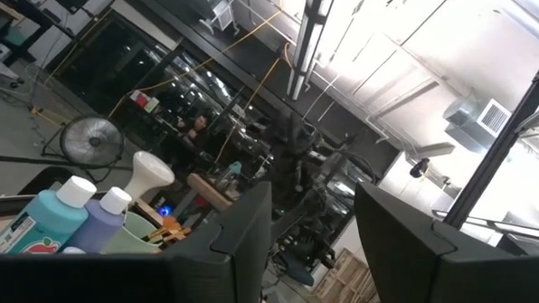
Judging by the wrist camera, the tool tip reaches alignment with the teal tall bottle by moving down.
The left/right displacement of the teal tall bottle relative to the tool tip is 238 millimetres to the left.
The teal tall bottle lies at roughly 277 millimetres from the camera.
